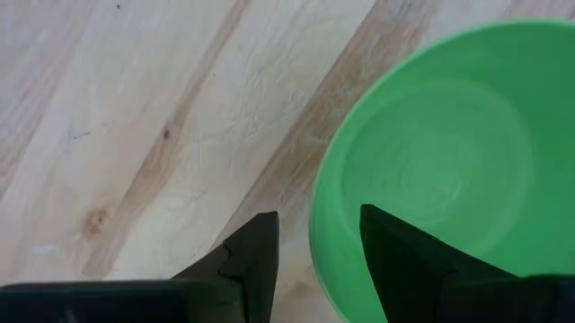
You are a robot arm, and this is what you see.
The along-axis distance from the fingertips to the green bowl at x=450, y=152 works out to 0.04 meters.
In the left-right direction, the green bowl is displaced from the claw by 0.07 meters to the right.
